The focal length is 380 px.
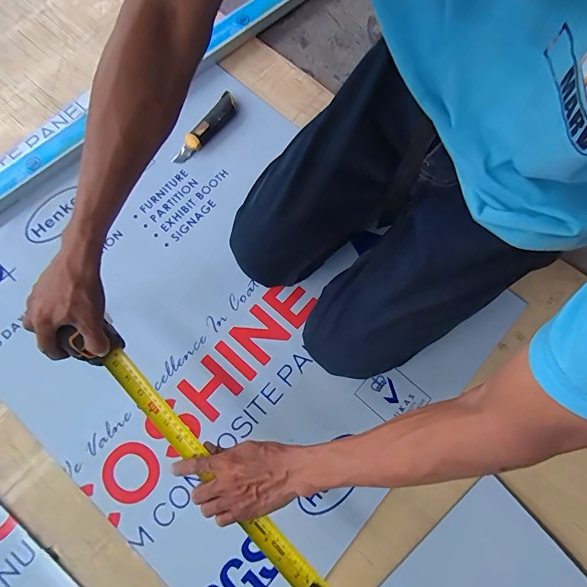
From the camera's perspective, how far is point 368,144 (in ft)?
1.48

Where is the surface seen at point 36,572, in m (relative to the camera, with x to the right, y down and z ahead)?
(-0.348, 0.377, 0.518)

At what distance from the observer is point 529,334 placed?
609 millimetres

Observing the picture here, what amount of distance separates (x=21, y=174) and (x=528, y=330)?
2.886 feet

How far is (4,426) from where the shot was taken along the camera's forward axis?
1.879 ft

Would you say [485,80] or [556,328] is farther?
[485,80]

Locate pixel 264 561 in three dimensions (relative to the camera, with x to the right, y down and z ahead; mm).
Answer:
(-40, 368, 526)

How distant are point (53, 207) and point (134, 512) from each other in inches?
19.88

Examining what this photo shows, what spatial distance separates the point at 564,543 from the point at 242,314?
0.59 meters

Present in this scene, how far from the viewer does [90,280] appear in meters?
0.40

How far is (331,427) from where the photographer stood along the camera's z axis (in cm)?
57.5

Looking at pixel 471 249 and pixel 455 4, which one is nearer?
pixel 455 4

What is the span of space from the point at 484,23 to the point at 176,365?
1.781 ft

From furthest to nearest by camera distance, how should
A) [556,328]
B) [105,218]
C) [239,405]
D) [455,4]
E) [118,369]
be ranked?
1. [239,405]
2. [118,369]
3. [105,218]
4. [455,4]
5. [556,328]

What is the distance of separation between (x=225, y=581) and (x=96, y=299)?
41.4 centimetres

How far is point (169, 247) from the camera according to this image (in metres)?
0.65

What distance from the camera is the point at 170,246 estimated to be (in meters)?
0.65

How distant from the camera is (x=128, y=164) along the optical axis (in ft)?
1.20

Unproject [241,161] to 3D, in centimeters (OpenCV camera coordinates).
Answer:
(-9.4, -23.8, 69.0)

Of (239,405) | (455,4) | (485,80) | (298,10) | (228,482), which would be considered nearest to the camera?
(455,4)

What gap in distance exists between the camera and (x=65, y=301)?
39.6 cm

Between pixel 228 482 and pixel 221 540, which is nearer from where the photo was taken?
pixel 228 482

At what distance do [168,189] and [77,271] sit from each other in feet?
1.06
